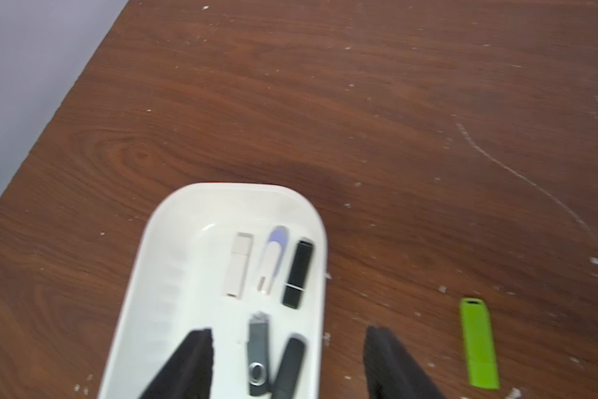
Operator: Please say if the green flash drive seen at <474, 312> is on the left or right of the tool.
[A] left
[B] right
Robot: B
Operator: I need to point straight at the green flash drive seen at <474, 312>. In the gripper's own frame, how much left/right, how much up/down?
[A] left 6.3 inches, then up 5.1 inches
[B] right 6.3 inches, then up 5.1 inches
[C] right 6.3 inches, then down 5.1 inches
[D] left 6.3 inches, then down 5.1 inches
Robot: C
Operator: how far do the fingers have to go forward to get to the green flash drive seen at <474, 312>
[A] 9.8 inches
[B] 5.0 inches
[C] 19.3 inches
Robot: B
